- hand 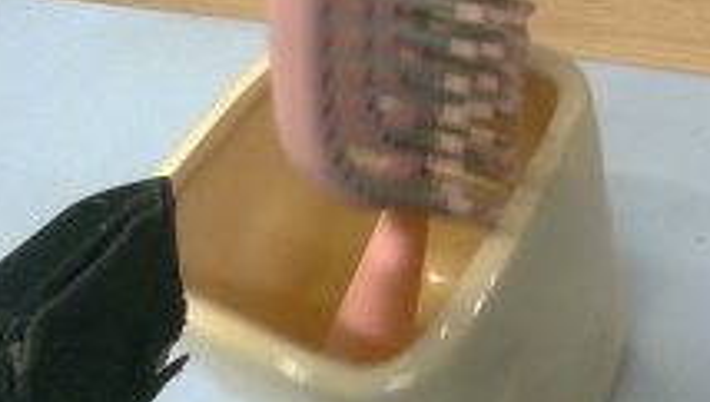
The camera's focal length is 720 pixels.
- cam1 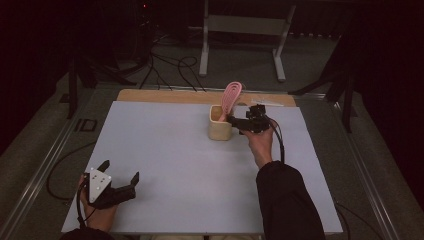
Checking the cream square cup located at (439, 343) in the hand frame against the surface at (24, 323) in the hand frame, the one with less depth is the surface at (24, 323) in the hand frame.
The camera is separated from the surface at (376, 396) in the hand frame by 113 mm.
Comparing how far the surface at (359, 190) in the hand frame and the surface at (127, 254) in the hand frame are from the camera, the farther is the surface at (359, 190) in the hand frame.
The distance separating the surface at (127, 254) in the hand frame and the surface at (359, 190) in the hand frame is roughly 45 mm.
